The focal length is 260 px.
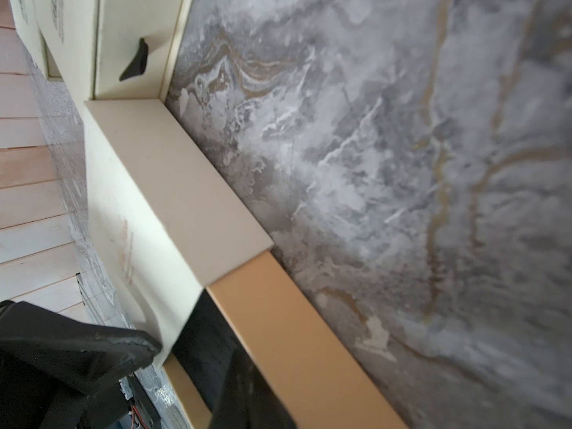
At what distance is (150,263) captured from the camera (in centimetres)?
10.2

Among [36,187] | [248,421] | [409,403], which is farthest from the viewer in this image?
[36,187]

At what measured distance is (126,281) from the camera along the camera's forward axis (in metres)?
0.13

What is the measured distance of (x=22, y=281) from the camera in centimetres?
46.3

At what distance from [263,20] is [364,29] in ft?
0.11

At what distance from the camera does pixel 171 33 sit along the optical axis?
0.10m

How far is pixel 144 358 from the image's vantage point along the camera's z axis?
0.12m

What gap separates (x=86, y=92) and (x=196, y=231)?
0.08m

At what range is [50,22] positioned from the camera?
111 mm

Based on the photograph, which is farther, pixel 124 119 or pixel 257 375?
pixel 124 119

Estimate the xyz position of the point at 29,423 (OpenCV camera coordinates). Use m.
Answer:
(-0.121, 0.093, 0.106)

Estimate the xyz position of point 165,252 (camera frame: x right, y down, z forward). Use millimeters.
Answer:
(-44, 13, 89)

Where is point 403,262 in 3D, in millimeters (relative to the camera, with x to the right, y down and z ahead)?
(30, 12, 74)

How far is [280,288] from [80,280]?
61.4 centimetres

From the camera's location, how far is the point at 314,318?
0.09m

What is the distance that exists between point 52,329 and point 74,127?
0.778ft

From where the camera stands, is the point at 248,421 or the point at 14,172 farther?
the point at 14,172

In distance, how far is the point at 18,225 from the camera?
43.8 cm

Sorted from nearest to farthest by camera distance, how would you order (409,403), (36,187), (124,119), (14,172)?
(409,403)
(124,119)
(14,172)
(36,187)

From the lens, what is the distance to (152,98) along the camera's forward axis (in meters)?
0.12

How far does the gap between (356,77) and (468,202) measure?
0.04 m

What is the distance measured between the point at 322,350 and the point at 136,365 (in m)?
0.10
